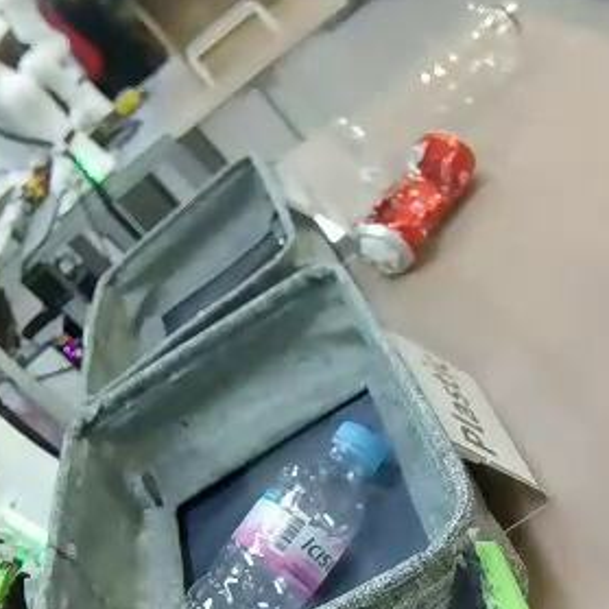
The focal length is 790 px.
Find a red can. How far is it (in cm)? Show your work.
Position in the image: (422, 199)
Edge pixels: (393, 186), (445, 223)
Apparent size = √((445 - 393)² + (223 - 186)²) = 64 px
Actual size ≈ 5.0 cm
Depth = focal length · actual size / apparent size = 790 · 5.0 / 64 = 61.7 cm
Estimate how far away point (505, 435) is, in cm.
41.3
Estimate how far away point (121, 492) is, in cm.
54.9
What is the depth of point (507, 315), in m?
0.49
